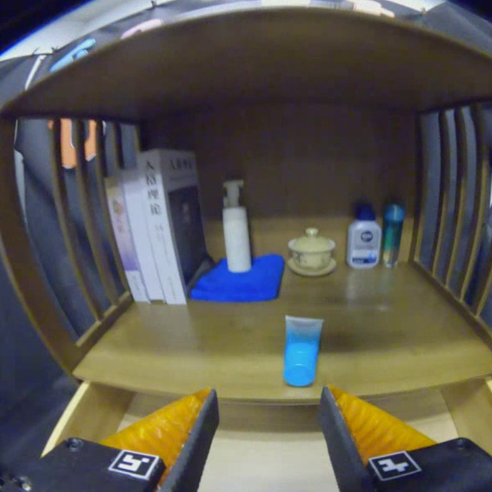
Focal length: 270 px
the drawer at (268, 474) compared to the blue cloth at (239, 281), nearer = drawer
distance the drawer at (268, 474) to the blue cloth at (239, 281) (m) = 0.332
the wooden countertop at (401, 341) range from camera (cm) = 29.2
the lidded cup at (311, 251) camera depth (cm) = 44.3
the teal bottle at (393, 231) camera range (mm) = 474
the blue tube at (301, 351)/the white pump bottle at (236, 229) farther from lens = white pump bottle
